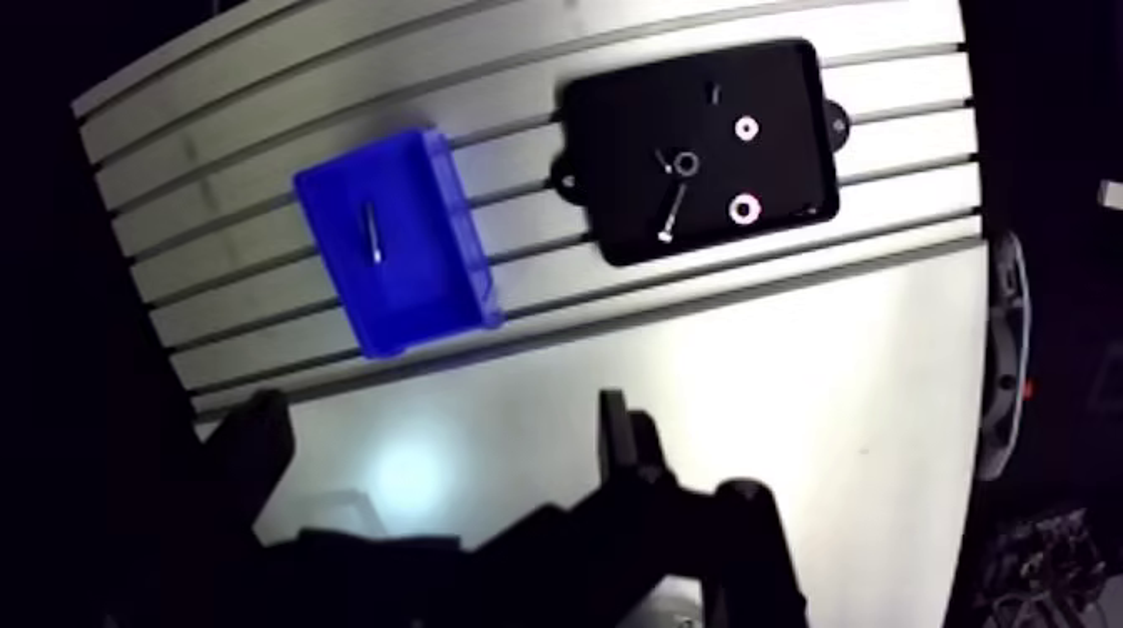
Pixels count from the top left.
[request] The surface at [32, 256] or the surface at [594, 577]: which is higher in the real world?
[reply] It's the surface at [594, 577].
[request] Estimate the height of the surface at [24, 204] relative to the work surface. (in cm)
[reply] Its height is 8.1 centimeters.
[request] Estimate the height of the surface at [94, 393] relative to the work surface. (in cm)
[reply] It's 9.6 centimeters up.
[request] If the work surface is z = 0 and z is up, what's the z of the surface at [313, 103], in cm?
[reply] Its height is 0.0 centimeters.
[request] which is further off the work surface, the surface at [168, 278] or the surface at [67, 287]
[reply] The surface at [67, 287] is higher.
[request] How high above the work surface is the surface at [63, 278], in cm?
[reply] Its height is 7.1 centimeters.
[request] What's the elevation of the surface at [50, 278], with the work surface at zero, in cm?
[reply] Its height is 8.5 centimeters.
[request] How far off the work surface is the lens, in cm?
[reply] It's 49.8 centimeters up.
